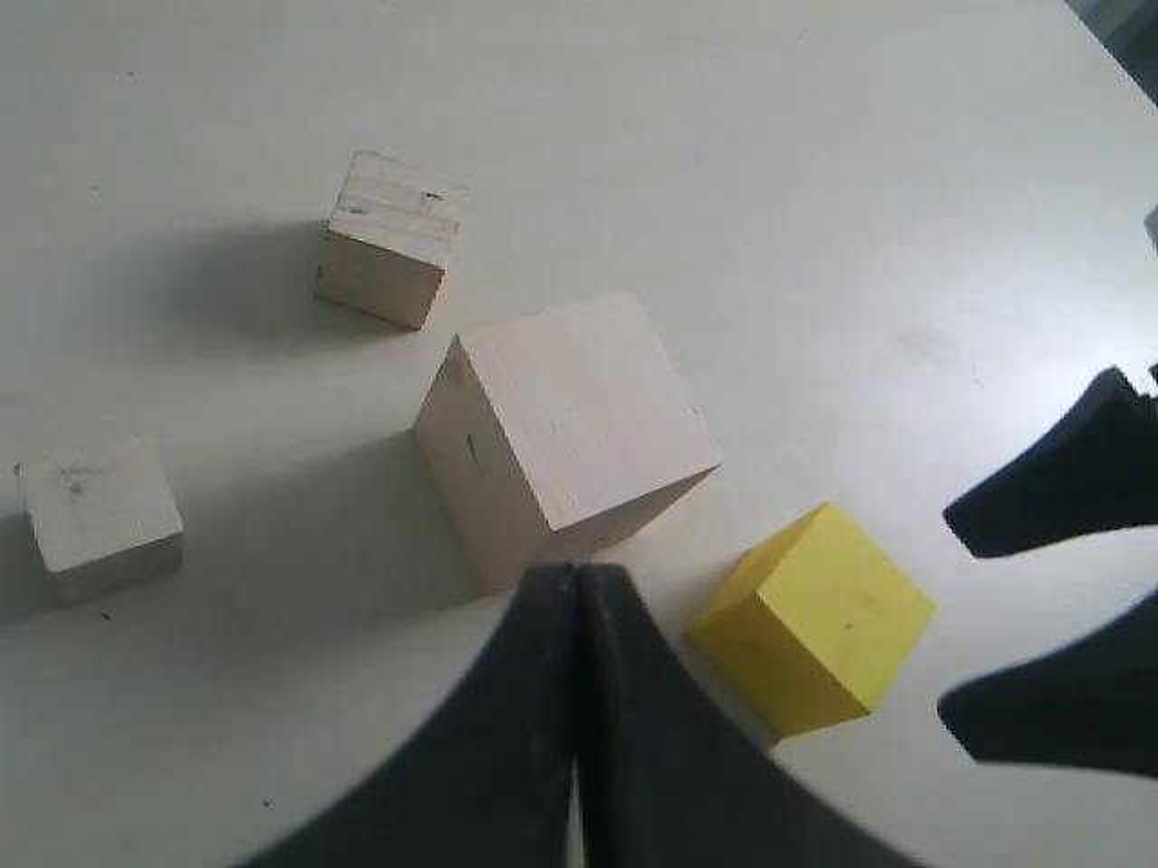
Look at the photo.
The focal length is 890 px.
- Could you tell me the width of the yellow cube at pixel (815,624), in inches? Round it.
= 3
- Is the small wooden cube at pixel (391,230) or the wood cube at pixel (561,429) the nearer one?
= wood cube
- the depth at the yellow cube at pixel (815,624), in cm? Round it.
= 33
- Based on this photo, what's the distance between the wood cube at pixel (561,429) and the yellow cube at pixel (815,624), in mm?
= 122
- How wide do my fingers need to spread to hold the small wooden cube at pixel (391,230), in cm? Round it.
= 5
